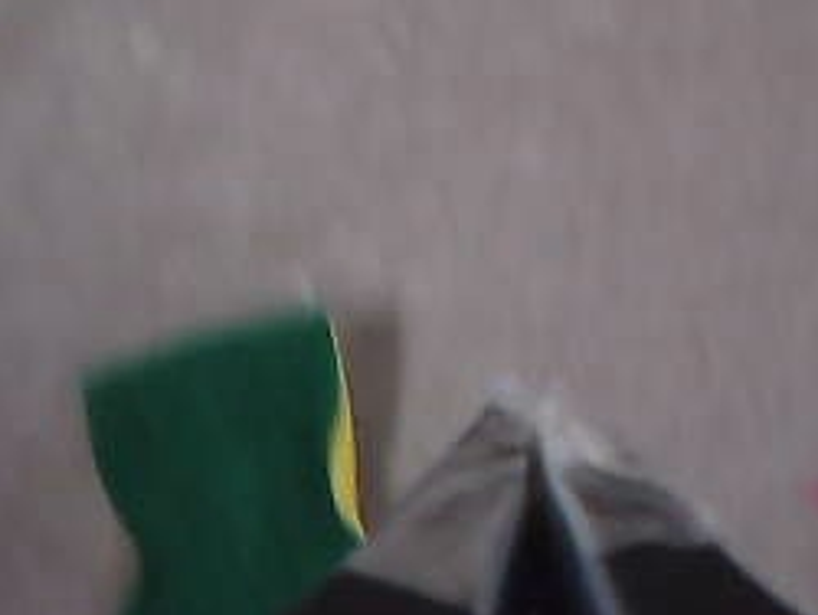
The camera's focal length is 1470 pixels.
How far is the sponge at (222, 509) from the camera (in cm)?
36.3
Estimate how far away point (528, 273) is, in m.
0.43
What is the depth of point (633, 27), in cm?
47.1
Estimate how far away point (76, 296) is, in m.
0.45
